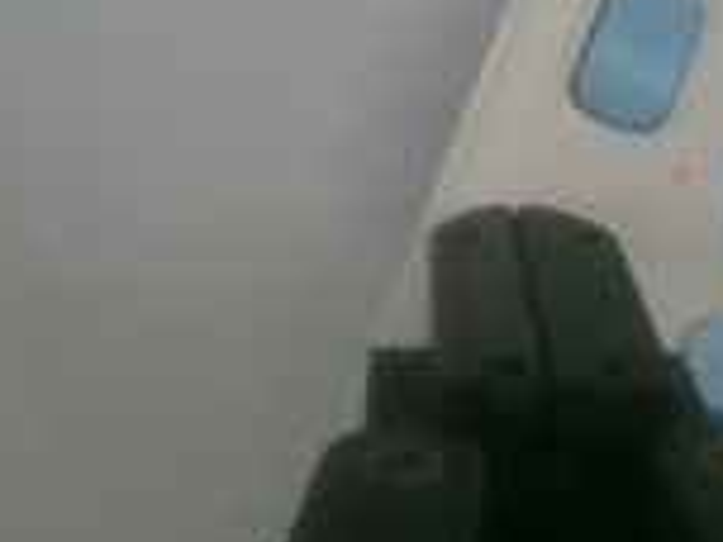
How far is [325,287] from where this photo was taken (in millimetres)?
146

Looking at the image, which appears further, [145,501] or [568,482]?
[145,501]

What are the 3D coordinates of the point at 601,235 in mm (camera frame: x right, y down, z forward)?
(26, -4, 112)

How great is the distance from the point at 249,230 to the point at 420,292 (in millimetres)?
54

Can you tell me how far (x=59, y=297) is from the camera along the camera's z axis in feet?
0.490

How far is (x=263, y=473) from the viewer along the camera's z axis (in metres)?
0.145

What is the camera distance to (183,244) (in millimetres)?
149

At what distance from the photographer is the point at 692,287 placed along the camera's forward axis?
11.2 cm

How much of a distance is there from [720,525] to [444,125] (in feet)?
0.299

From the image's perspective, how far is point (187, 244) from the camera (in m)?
0.148

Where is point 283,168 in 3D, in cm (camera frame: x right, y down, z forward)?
(-1.1, -1.5, 14.8)

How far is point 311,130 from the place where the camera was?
0.148m

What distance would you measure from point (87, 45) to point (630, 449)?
10.7cm

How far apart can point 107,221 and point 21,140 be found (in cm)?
1.8

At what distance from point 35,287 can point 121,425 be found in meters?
0.023

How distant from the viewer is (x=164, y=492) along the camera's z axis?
146mm

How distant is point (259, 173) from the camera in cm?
14.8

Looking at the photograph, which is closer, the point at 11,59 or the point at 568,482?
the point at 568,482

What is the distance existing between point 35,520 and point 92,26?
0.232 feet

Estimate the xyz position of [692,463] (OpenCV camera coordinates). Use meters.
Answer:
(0.023, 0.013, 0.070)

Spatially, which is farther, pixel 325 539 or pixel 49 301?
pixel 49 301
